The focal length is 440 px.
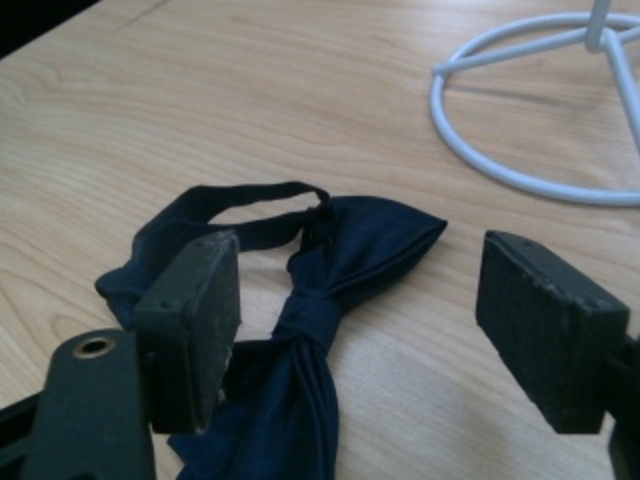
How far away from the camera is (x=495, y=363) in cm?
12.8

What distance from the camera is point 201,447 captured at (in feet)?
0.327

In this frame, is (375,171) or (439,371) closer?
(439,371)

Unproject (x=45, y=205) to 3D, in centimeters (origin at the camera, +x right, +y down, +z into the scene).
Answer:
(-13.6, -1.7, 21.6)

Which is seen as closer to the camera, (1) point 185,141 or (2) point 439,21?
(1) point 185,141

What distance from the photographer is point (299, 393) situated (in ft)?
0.339

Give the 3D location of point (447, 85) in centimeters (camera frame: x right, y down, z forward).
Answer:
(6.4, -7.7, 21.6)

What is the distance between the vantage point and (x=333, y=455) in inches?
3.69

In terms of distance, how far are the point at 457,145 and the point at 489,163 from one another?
17mm

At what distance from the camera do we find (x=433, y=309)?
0.467ft

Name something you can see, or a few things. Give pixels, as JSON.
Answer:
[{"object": "dark navy bow tie", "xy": [343, 249]}]

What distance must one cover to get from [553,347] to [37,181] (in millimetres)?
251

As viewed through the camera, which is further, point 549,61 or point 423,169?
point 549,61

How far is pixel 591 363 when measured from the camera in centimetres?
6.8

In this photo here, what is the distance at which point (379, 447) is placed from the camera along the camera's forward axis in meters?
0.119

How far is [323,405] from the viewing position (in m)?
0.098

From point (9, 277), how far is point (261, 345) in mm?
144

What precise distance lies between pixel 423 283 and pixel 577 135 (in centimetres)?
9.9
